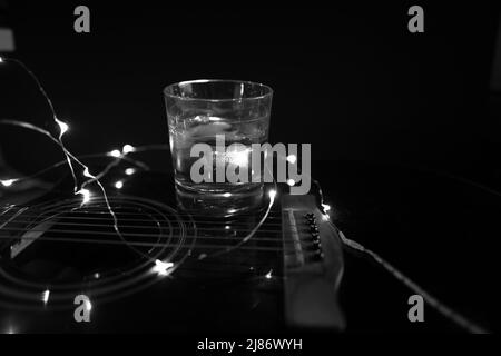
1. Compute the norm of the vector from the glass rim @ [218, 80] to the glass base @ [219, 200]. Reply in plain English.
From the glass rim @ [218, 80] to the glass base @ [219, 200] it is 10.3 cm.
2. Nearer to camera: the point at [428, 70], or the glass base? Reply in plain English.
Comparing how far the point at [428, 70] and the glass base are from the camera, the nearer is the glass base.
3. What's the difference between how far the point at [115, 116] is and how far the point at [234, 257] is from the camera? Reply in plain English.
With the point at [234, 257] set to zero depth, the point at [115, 116] sits at 22.8 cm.
4. How much distance separates the camera from the glass rim? Reply in plain English.
The depth of the glass rim is 54.4 cm.
